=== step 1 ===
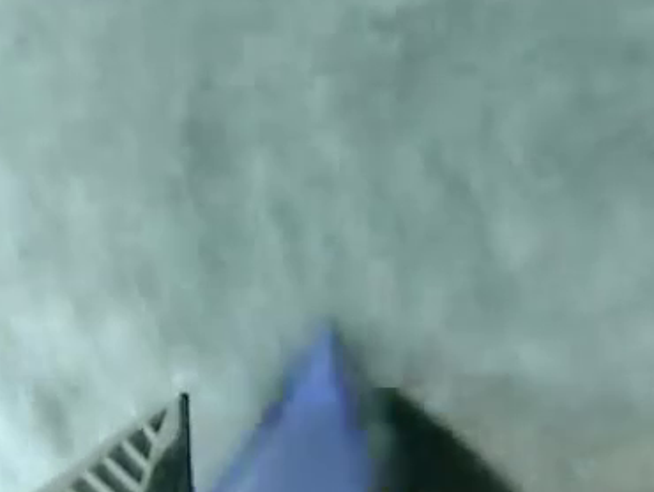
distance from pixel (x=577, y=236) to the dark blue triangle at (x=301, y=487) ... 6.1 cm
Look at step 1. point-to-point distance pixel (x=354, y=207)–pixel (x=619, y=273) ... 4.4 cm
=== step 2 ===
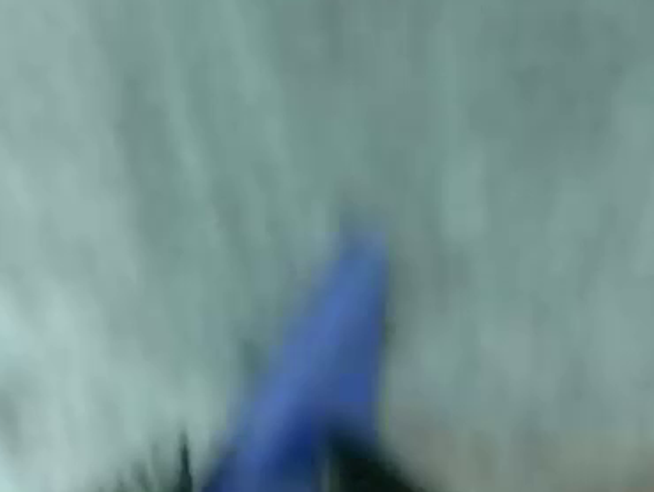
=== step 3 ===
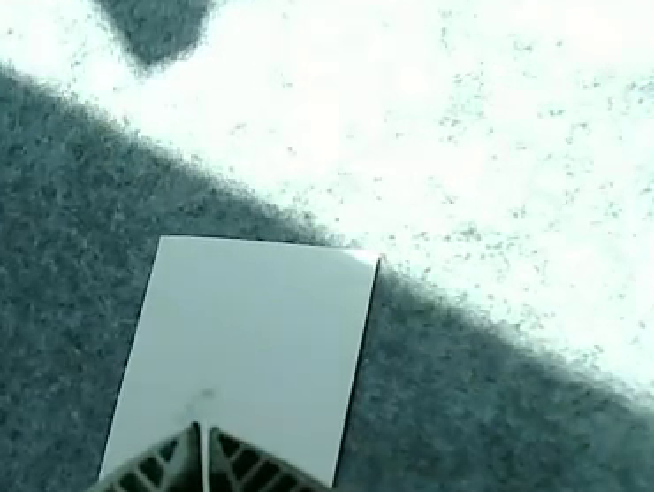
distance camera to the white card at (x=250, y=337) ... 20.9 cm
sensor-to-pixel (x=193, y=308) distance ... 21.8 cm
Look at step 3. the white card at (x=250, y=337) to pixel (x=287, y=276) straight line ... 1.9 cm
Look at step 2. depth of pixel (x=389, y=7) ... 9.3 cm
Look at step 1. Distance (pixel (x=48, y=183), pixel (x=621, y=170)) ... 8.5 cm
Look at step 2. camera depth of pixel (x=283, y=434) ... 10.9 cm
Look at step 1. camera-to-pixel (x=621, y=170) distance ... 12.3 cm
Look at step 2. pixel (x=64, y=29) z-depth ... 9.0 cm
